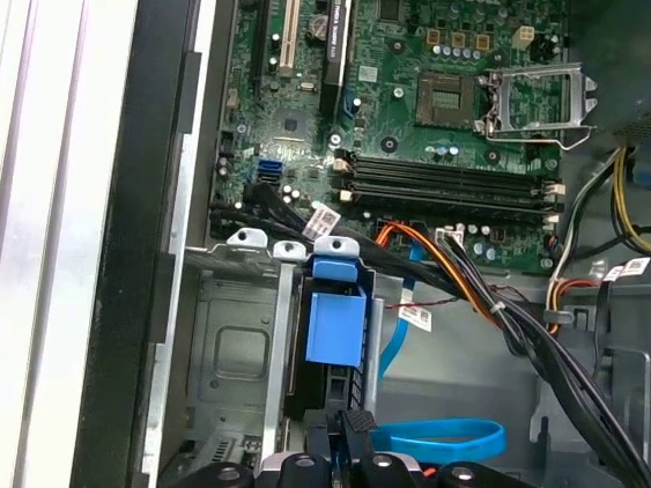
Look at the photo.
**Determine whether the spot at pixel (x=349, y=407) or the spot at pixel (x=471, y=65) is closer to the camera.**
the spot at pixel (x=349, y=407)

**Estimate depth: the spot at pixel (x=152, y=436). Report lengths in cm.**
15.5 cm

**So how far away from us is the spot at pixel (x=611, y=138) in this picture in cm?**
31.8 cm

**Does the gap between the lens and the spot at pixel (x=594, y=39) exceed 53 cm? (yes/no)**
no

